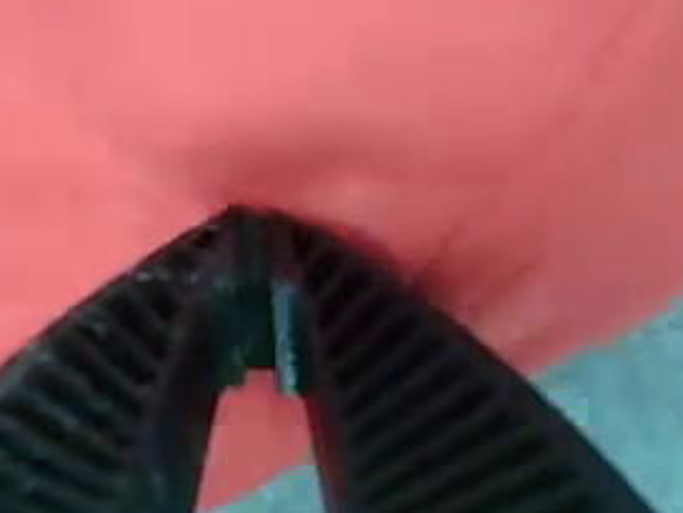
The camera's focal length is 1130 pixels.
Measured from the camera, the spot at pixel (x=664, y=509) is 16.7 cm away.
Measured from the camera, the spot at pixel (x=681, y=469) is 16.2 cm away.
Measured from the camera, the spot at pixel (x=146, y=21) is 12.2 cm away.
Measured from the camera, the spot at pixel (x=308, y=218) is 13.3 cm away.
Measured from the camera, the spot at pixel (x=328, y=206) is 13.1 cm away.
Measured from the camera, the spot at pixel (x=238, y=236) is 12.6 cm away.
